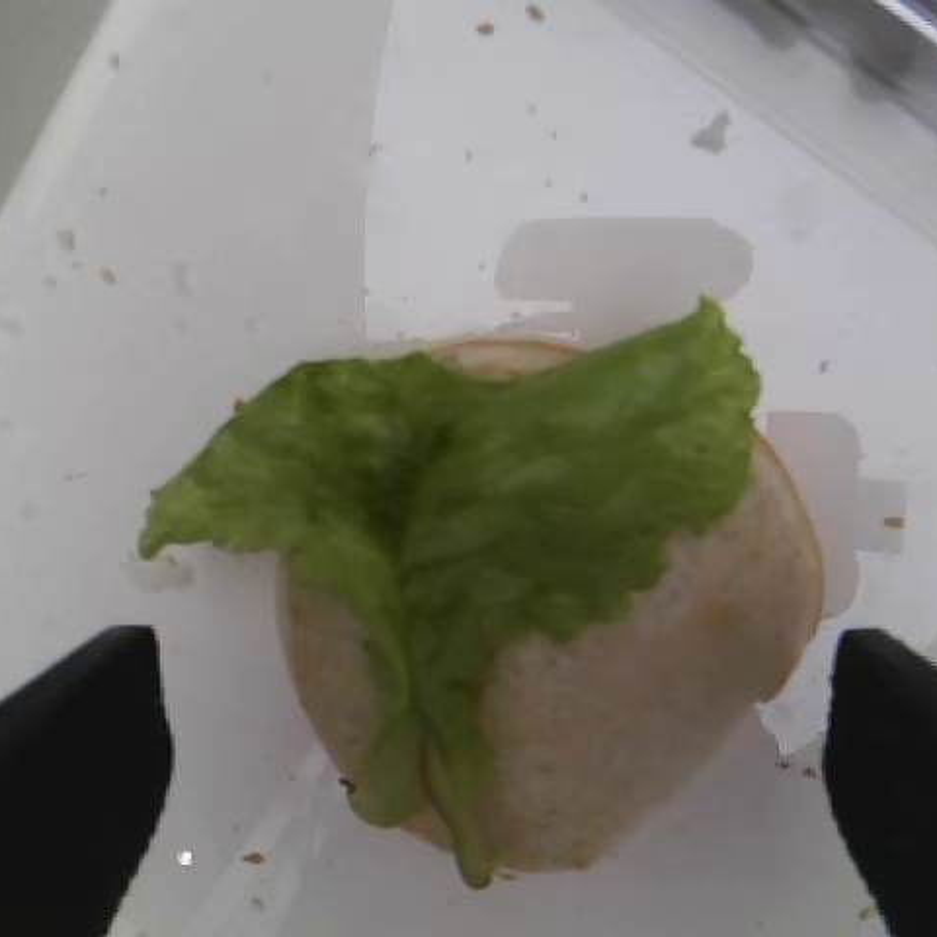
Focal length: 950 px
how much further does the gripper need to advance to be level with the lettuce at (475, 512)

0.020 metres

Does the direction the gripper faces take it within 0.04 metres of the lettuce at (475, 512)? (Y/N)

Y

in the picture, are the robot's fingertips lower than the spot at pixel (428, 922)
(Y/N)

N

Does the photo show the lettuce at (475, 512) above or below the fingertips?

above

